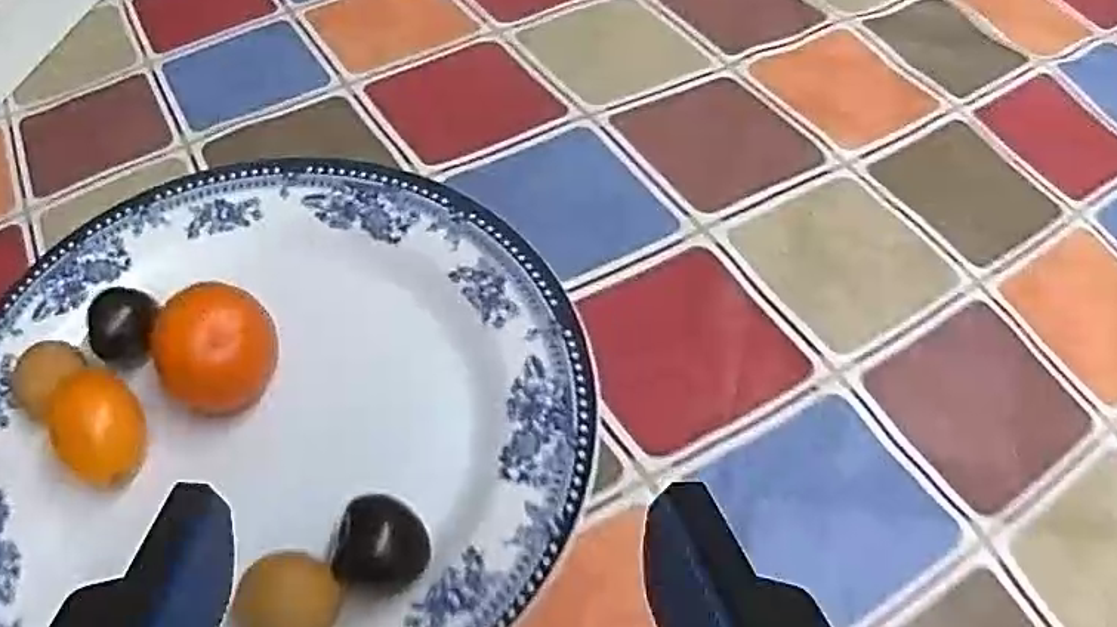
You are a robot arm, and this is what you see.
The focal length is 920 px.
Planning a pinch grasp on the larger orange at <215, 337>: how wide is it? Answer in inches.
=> 1.6 in
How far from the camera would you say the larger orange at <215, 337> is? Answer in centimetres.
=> 27.0 cm
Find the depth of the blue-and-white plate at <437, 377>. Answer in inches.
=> 11.4 in
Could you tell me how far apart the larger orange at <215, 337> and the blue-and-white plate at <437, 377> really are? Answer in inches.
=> 2.8 in
